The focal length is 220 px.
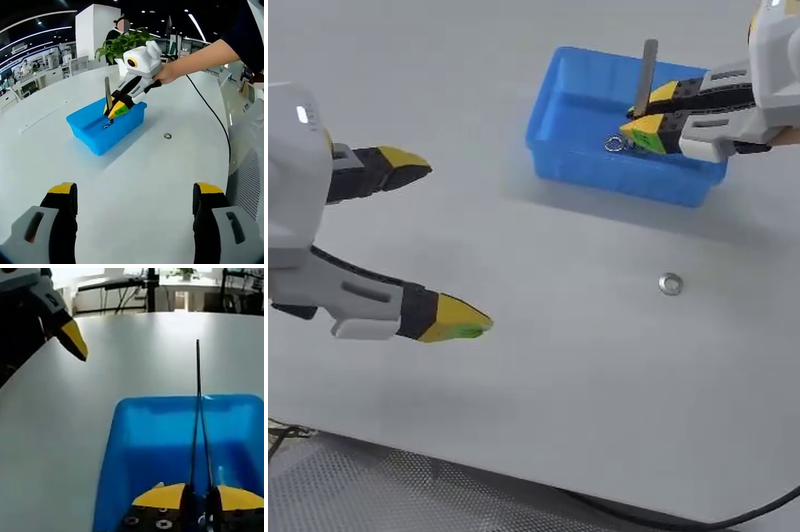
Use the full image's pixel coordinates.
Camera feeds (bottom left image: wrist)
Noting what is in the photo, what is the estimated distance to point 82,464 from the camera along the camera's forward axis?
0.195 metres

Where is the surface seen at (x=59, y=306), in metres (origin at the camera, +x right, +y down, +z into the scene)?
(-0.096, -0.109, 0.236)

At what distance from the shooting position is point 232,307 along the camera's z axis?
2005 mm

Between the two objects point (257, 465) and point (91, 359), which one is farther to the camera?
point (91, 359)

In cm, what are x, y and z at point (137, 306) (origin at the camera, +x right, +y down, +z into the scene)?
(1.3, -167.4, 365.3)

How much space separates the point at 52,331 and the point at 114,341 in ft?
0.819

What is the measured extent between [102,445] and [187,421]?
90 millimetres

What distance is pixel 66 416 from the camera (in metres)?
0.260

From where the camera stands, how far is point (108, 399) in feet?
0.923

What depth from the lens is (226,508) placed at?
76 mm

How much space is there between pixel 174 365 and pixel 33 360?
307 mm

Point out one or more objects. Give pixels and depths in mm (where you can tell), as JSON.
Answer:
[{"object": "container", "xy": [170, 444], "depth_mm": 192}, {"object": "tweezers", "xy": [200, 403]}]

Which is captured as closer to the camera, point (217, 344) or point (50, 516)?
point (50, 516)

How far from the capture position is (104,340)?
1.606ft

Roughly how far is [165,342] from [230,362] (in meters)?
0.153

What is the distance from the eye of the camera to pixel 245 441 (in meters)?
0.175

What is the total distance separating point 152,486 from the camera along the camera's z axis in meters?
0.164

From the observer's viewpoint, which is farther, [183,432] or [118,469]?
[183,432]
